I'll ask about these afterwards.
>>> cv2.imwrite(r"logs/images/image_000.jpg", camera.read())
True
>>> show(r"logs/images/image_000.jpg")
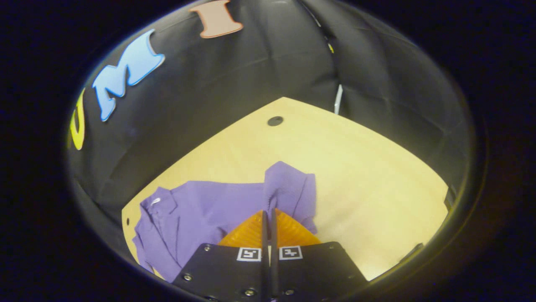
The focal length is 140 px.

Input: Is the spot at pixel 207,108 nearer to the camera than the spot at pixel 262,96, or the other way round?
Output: spot at pixel 207,108
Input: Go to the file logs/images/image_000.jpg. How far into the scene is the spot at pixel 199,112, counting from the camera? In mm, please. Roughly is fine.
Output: 395
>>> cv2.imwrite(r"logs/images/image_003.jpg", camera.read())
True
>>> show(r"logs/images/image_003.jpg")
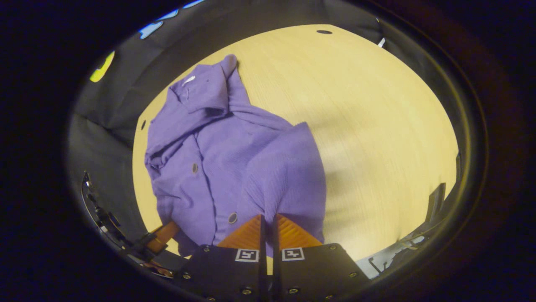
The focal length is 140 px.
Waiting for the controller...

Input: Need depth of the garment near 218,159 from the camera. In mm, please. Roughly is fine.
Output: 203
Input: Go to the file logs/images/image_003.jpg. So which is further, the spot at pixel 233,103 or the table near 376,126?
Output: spot at pixel 233,103
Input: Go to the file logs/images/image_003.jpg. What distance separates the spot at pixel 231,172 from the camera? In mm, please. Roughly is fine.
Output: 194
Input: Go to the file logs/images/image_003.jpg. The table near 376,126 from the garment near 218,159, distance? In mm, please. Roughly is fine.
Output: 240
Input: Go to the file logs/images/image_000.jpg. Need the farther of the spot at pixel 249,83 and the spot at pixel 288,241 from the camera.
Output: spot at pixel 249,83
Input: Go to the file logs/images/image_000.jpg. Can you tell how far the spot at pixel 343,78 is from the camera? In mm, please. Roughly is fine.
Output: 426
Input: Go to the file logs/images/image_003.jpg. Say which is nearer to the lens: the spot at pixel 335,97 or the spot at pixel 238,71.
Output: spot at pixel 335,97
